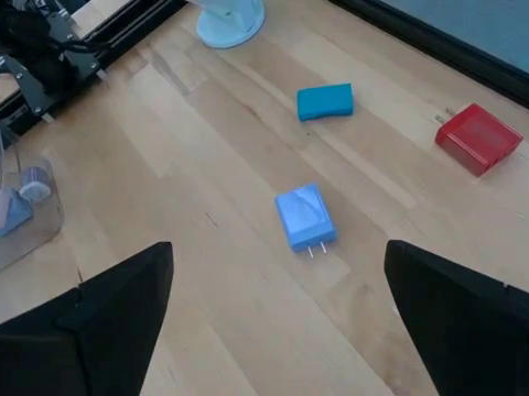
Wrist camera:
Checking: how far is the red block seen at x=479, y=136 from my camera right now, in m?
0.33 metres

Compared to 0.03 metres, is the red block seen at x=479, y=136 wider?
Yes

How long is the teal block seen at x=325, y=101 in reality, in m?
0.06 metres

